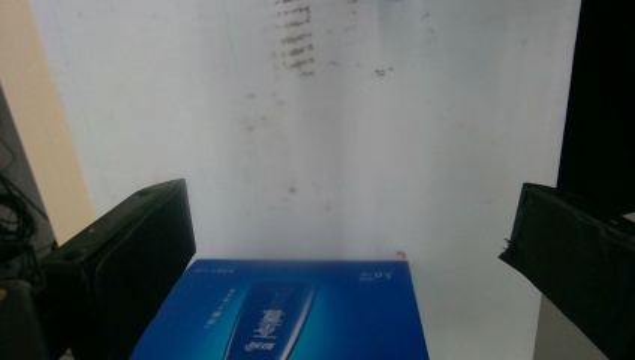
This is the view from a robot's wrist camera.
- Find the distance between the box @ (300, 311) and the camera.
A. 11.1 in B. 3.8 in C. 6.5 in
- A
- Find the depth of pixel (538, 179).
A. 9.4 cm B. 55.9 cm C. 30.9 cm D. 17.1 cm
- C
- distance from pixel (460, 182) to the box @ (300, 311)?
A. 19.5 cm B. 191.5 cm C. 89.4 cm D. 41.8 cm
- A
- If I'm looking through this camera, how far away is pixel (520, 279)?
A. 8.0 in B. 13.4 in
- B
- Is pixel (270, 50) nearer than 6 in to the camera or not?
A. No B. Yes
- A
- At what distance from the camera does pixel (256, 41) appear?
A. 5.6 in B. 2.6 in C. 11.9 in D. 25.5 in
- C
